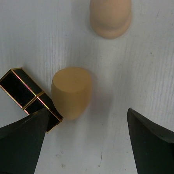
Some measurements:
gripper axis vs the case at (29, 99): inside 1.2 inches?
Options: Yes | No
No
